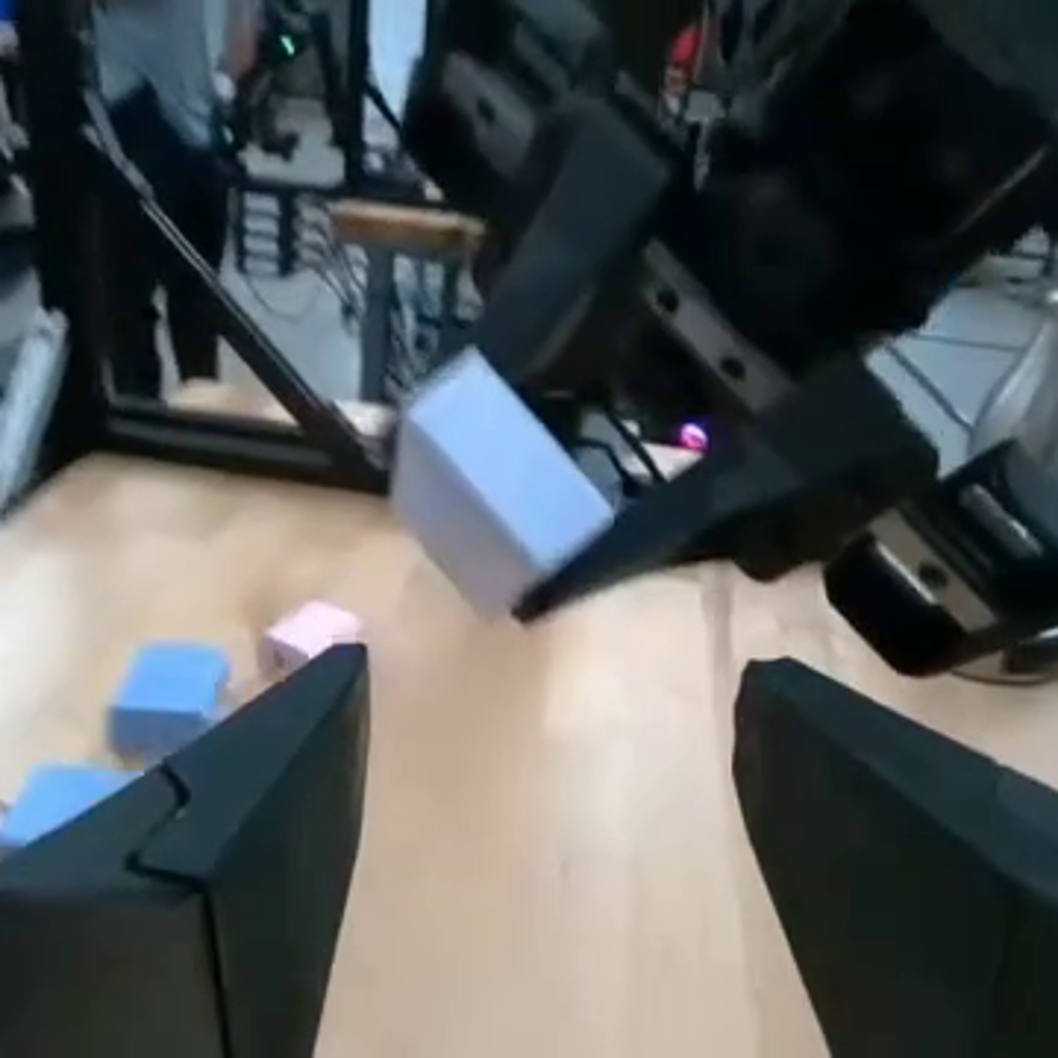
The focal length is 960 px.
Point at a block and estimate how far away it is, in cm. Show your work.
Pixel: (504, 504)
Opposite edges: (409, 403), (557, 570)
Span in the image = √((557 − 409)² + (570 − 403)²) = 223 px
Actual span ≈ 3.5 cm
Distance from the camera = focal length × actual span / span in the image = 960 × 3.5 / 223 = 15.1 cm
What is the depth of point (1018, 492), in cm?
18.2
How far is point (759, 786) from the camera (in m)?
0.10
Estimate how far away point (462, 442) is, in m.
0.15
